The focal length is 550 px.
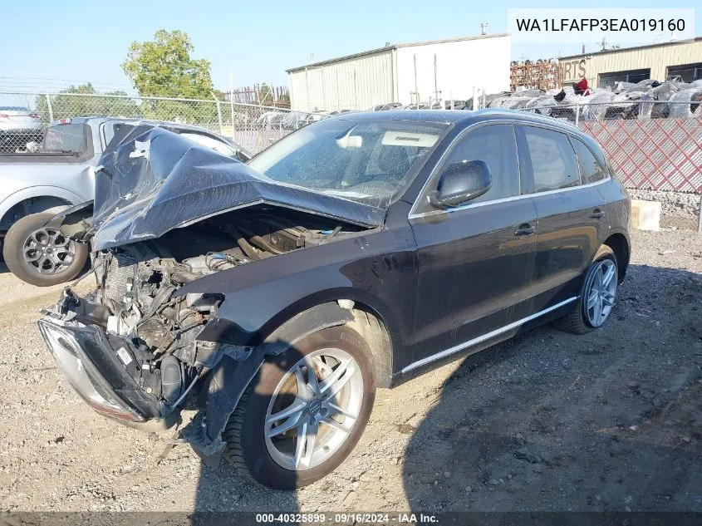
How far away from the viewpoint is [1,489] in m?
2.94

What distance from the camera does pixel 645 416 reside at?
3566mm

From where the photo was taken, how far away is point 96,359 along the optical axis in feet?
8.36

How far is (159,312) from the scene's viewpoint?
289cm

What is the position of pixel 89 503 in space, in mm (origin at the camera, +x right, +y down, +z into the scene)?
(-1339, 1233, 2834)

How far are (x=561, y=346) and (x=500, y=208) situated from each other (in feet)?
5.48

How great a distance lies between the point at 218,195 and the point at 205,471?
154cm

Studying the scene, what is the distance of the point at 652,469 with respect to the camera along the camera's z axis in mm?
3041

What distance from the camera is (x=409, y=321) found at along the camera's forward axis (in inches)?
124

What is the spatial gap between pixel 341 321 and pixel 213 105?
12.9 m

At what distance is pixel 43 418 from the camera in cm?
361

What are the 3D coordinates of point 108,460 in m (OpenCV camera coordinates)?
(-1.40, 1.14, 3.19)

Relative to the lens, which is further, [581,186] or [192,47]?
[192,47]

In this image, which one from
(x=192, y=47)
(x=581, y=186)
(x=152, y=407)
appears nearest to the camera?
(x=152, y=407)

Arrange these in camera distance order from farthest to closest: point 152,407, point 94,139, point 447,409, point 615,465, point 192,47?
point 192,47, point 94,139, point 447,409, point 615,465, point 152,407

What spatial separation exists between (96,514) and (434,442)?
1851 mm

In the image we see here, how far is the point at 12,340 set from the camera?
4883 mm

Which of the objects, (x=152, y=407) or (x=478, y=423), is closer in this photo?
(x=152, y=407)

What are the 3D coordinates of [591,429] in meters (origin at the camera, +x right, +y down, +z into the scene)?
(1.49, 1.03, 3.44)

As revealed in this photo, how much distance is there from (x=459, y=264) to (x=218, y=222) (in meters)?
1.43

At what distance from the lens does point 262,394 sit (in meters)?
2.60

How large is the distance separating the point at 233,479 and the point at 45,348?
2.63 meters

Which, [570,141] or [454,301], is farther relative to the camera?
[570,141]
